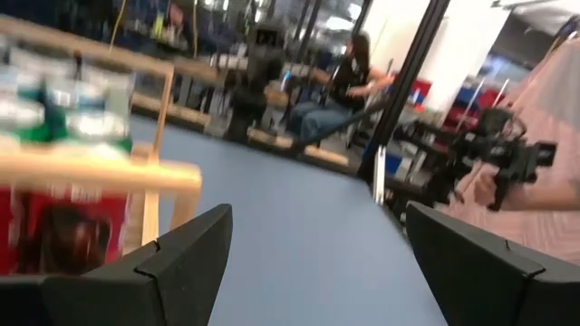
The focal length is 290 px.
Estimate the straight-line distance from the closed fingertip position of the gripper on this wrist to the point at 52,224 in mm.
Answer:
204

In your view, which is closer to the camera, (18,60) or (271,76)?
(18,60)

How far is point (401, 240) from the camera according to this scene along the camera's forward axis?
53.8cm

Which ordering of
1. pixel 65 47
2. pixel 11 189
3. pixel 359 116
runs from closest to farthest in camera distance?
pixel 11 189
pixel 65 47
pixel 359 116

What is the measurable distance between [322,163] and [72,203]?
65.4cm

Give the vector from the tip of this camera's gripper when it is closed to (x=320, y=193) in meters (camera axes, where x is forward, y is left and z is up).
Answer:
(0.524, -0.049, -0.042)

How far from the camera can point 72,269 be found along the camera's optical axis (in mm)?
222

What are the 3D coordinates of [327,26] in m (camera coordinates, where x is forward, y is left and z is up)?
(3.724, -0.444, 1.766)

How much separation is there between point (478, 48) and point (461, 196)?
381.3 centimetres

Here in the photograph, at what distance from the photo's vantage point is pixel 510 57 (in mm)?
4018

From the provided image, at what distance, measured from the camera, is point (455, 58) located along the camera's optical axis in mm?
3819

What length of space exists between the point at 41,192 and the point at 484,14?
184.20 inches

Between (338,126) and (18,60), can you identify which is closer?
(18,60)

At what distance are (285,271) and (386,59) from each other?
4038mm

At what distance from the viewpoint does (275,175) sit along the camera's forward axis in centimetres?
65.2

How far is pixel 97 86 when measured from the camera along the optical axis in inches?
13.13

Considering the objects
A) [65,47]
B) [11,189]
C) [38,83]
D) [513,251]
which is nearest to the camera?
[513,251]

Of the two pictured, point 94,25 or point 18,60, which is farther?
point 94,25

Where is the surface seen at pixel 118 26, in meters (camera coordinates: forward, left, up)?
(3.647, 2.193, 1.742)

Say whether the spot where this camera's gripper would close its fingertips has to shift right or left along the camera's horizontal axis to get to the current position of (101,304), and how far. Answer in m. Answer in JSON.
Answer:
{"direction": "left", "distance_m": 0.039}

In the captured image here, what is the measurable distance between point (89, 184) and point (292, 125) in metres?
2.804

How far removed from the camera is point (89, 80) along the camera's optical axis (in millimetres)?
331

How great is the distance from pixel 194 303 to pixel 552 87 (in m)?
2.382

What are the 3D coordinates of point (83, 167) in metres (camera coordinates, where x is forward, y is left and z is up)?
(0.132, 0.095, -0.001)

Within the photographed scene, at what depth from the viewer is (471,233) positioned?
3.10 inches

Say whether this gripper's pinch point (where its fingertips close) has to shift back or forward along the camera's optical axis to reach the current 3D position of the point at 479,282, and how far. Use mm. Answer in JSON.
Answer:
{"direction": "back", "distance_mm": 39}

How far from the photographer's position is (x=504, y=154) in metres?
0.587
